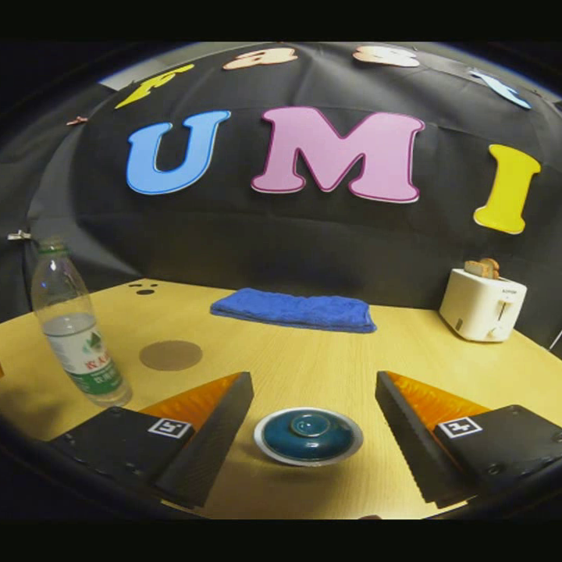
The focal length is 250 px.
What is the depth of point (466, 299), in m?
0.491
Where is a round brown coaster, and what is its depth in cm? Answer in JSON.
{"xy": [170, 355], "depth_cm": 33.7}
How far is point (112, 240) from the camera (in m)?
0.657
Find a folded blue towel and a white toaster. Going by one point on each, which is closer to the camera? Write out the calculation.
Folded blue towel: at (293, 310), depth ≈ 54.6 cm
White toaster: at (482, 304), depth ≈ 43.1 cm
Depths: 43.1 < 54.6
Closer: white toaster
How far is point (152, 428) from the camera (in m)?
0.062
